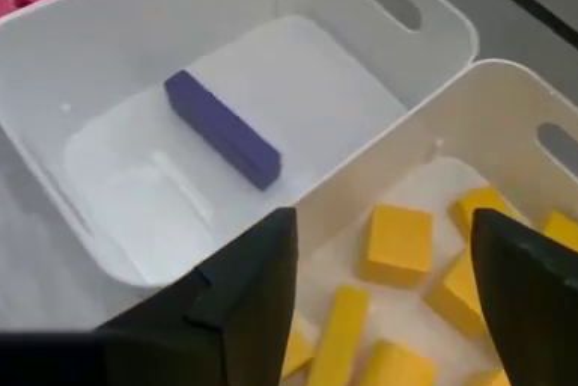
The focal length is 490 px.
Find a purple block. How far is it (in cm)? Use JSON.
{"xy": [203, 110], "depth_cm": 25.8}
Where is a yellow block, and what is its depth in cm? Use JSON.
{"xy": [330, 371], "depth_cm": 20.0}
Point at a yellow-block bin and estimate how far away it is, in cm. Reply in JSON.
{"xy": [398, 251], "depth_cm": 22.7}
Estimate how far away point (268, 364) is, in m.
0.078
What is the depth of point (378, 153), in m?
0.210
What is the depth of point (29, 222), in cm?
24.3
